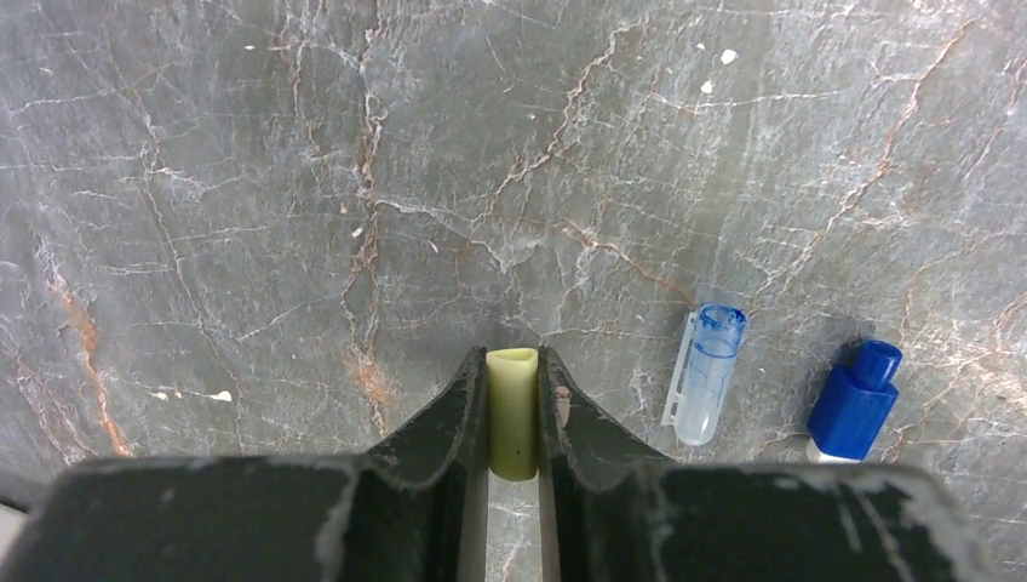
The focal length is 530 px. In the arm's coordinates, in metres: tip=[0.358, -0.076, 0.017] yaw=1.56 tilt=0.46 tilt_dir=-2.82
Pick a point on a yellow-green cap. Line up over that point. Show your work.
Yellow-green cap: pixel (512, 417)
Going straight down, the gripper lands at: (518, 345)
Error right in the image ≈ 0.005 m
Error up in the image ≈ 0.004 m
Image right, in the arm's axes = (cos(yaw), sin(yaw)) = (cos(1.56), sin(1.56)) = (0.011, 1.000)
Image up, in the arm's axes = (-sin(yaw), cos(yaw)) = (-1.000, 0.011)
Move = error right · image right + error up · image up = 0.005 · (0.011, 1.000) + 0.004 · (-1.000, 0.011) = (-0.004, 0.005) m
Goal = tip + move = (0.358, -0.076) + (-0.004, 0.005) = (0.354, -0.071) m
Length of the move = √((-0.004)² + 0.005²) = 0.006 m
Already lined up (within 0.02 m)? 0.006 < 0.02, so yes
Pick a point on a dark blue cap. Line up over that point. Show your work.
Dark blue cap: pixel (855, 400)
Going straight down, the gripper lands at: (518, 345)
Error right in the image ≈ 0.092 m
Error up in the image ≈ -0.004 m
Image right, in the arm's axes = (cos(yaw), sin(yaw)) = (cos(1.56), sin(1.56)) = (0.011, 1.000)
Image up, in the arm's axes = (-sin(yaw), cos(yaw)) = (-1.000, 0.011)
Move = error right · image right + error up · image up = 0.092 · (0.011, 1.000) + (-0.004) · (-1.000, 0.011) = (0.005, 0.092) m
Goal = tip + move = (0.358, -0.076) + (0.005, 0.092) = (0.363, 0.016) m
Length of the move = √(0.005² + 0.092²) = 0.092 m
Already lined up (within 0.02 m)? 0.092 ≥ 0.02, so no
